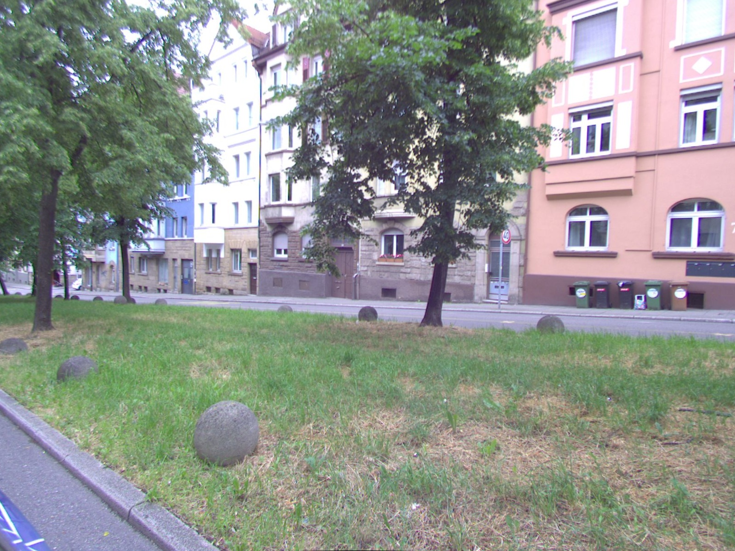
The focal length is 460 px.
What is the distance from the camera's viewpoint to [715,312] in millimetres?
13274

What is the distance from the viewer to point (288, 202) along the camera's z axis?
2768 cm

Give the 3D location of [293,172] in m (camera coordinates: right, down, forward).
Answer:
(-1.24, -1.68, 7.65)

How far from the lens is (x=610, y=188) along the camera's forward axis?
628 inches

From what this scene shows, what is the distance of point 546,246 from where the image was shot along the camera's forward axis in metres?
17.6

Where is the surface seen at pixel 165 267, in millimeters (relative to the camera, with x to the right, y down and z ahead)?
(-17852, -698, 40102)

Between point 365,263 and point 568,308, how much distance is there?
10.5 metres

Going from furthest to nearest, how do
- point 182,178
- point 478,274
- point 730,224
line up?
1. point 478,274
2. point 730,224
3. point 182,178

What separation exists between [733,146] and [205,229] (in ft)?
95.7

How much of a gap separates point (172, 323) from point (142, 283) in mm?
34583

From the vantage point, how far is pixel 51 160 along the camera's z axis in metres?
7.93

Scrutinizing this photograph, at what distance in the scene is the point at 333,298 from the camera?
1022 inches

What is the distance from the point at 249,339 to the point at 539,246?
524 inches

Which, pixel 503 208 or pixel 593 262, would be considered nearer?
pixel 503 208

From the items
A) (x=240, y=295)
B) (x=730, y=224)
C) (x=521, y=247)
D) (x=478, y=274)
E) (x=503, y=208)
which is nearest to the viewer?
(x=503, y=208)

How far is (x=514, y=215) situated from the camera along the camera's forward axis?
712 centimetres

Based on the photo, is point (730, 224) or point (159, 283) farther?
point (159, 283)

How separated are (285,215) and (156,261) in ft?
62.5

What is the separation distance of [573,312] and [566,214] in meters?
4.13

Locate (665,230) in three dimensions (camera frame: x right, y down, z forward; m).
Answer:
(9.67, -1.43, 15.05)

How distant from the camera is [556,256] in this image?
17.4 m

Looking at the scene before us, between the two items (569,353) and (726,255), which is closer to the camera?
(569,353)

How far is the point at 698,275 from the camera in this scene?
14505 millimetres
